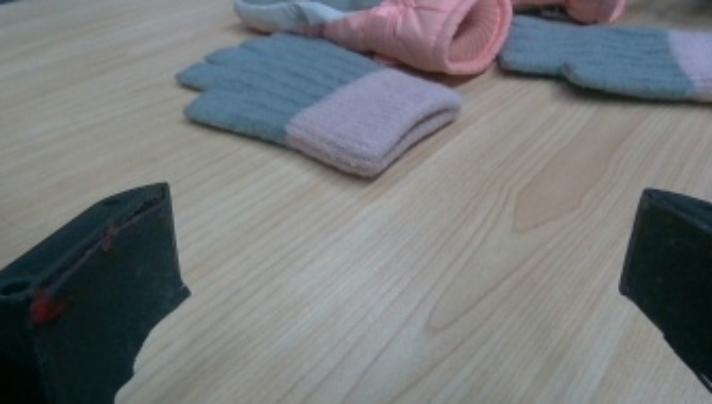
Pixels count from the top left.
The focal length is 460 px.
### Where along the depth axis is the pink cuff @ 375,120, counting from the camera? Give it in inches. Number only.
9

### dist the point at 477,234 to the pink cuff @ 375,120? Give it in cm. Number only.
7

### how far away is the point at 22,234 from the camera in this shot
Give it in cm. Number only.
18

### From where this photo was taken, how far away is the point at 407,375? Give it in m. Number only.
0.14

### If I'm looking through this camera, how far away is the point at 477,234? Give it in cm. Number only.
18

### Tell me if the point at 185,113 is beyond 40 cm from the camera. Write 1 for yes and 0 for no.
0

